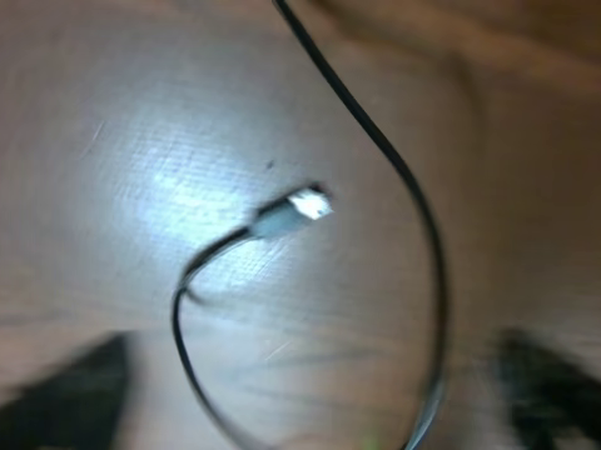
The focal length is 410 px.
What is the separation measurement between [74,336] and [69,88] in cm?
16.2

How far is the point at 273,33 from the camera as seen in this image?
0.561ft

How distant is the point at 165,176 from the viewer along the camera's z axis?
20.6 centimetres

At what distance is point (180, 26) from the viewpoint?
0.170 meters

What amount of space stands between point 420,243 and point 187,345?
6.41 inches

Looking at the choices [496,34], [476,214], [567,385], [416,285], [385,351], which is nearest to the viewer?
[567,385]

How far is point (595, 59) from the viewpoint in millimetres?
177

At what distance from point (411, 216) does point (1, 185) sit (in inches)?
8.36

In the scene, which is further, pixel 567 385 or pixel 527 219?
pixel 527 219

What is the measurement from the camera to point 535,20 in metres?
0.169

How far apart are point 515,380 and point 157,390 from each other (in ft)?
0.880

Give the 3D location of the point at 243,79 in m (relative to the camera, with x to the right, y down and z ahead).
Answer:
(-0.025, -0.065, 0.181)

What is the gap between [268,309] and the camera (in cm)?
25.3

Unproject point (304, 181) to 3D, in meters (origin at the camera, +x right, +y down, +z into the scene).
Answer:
(0.002, -0.022, 0.207)

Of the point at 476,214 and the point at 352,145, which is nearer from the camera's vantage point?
the point at 352,145

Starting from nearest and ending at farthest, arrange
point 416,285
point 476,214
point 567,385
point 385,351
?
1. point 567,385
2. point 476,214
3. point 416,285
4. point 385,351

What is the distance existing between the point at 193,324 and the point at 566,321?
24.2 centimetres

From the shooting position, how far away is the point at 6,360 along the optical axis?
0.900ft

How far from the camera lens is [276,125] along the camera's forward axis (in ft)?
0.630

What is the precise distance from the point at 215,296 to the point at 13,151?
0.421 feet

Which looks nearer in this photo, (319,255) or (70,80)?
(70,80)

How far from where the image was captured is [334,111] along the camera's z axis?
189mm

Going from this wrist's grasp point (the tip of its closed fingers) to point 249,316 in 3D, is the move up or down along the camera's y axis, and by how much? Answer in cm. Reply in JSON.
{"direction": "down", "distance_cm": 2.3}

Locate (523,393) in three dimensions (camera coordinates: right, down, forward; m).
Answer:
(0.047, 0.035, 0.084)

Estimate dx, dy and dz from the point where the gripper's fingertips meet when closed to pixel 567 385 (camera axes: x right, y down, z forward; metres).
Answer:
(0.045, -0.006, -0.025)

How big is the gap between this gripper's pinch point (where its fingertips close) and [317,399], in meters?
0.225

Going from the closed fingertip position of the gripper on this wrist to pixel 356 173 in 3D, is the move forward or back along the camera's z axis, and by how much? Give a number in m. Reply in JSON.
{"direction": "forward", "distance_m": 0.110}
